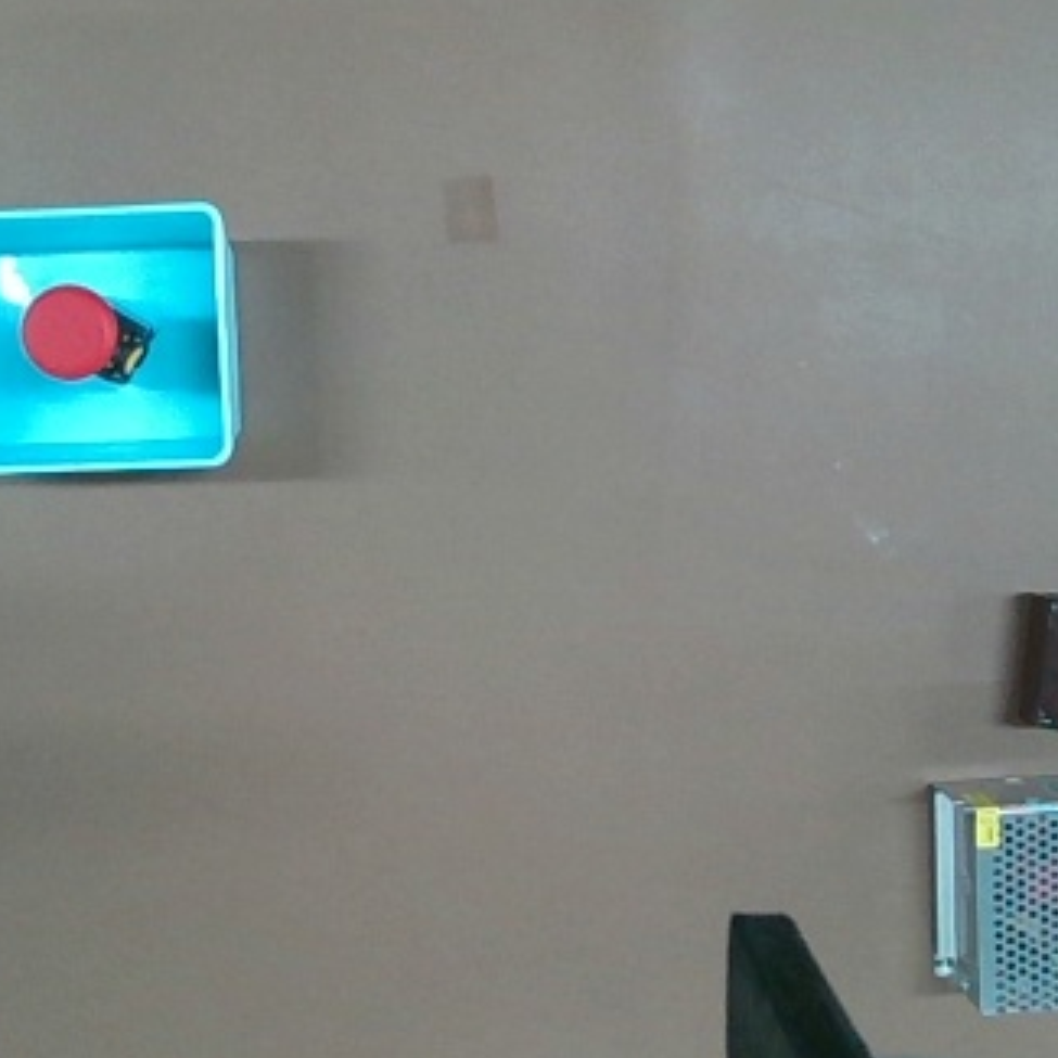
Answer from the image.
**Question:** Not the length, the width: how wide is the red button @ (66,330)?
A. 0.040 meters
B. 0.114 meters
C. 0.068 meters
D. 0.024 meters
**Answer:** A. 0.040 meters

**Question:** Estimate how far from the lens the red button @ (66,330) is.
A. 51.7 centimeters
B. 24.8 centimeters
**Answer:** A. 51.7 centimeters

